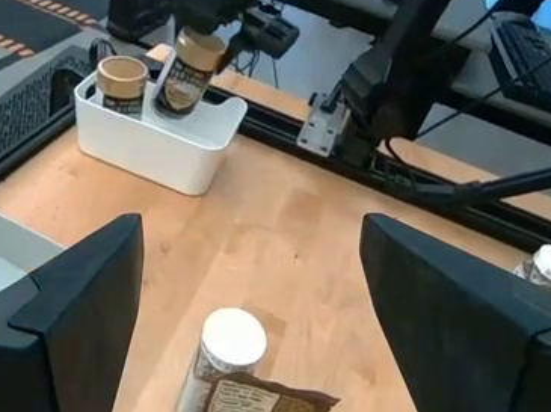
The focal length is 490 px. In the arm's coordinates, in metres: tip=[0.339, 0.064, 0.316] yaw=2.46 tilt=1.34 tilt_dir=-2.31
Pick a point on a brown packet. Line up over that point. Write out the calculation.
Brown packet: pixel (249, 400)
Where the gripper would land: below the image
Offset right in the image ≈ 0.070 m
Offset up in the image ≈ 0.094 m
Image right, in the arm's axes = (cos(yaw), sin(yaw)) = (cos(2.46), sin(2.46)) = (-0.777, 0.630)
Image up, in the arm's axes = (-sin(yaw), cos(yaw)) = (-0.630, -0.777)
Move = offset right × image right + offset up × image up = 0.070 × (-0.777, 0.630) + 0.094 × (-0.630, -0.777) = (-0.114, -0.029) m
New position = tip + move = (0.339, 0.064) + (-0.114, -0.029) = (0.225, 0.035) m
Length of the move = √((-0.114)² + (-0.029)²) = 0.118 m
Lined up before moving (within 0.02 m)? 0.118 ≥ 0.02, so no
